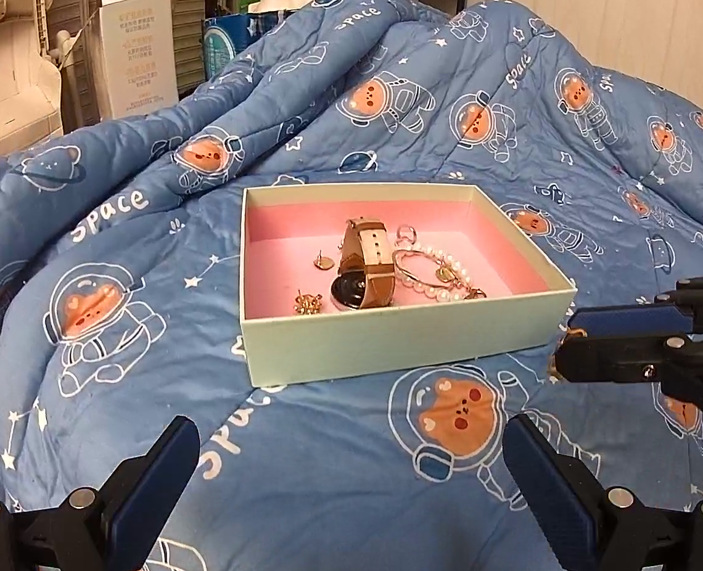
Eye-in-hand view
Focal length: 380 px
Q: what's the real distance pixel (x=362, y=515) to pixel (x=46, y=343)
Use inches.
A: Around 8.6 in.
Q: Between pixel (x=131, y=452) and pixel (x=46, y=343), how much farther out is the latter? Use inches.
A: Around 1.4 in.
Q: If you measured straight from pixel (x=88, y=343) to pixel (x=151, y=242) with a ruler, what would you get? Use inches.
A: Around 4.2 in.
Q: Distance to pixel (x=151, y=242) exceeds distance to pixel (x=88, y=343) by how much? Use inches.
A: Around 3.2 in.
